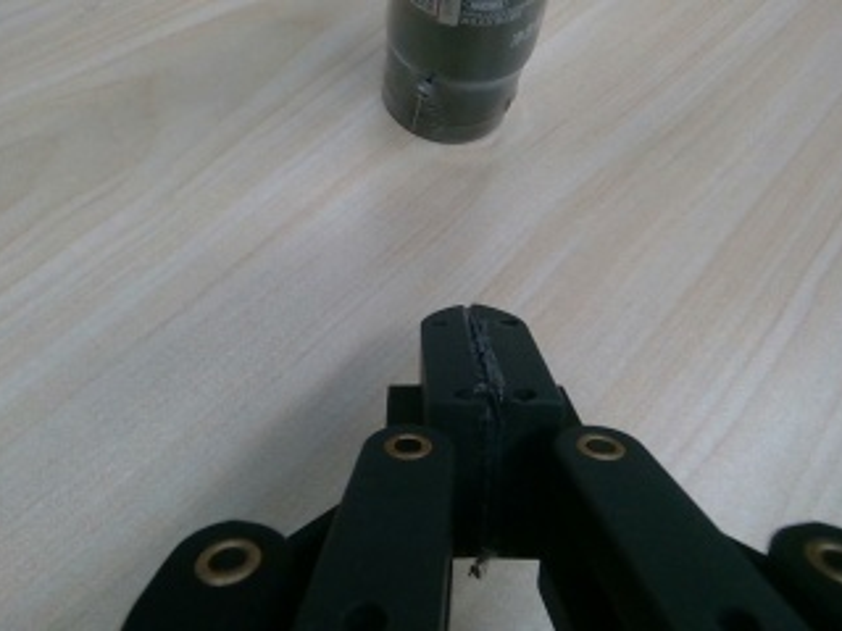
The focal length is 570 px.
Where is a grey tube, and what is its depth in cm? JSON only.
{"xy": [464, 61], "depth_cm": 13.4}
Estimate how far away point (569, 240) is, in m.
0.153
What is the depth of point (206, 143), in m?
0.151
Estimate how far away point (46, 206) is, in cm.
13.8
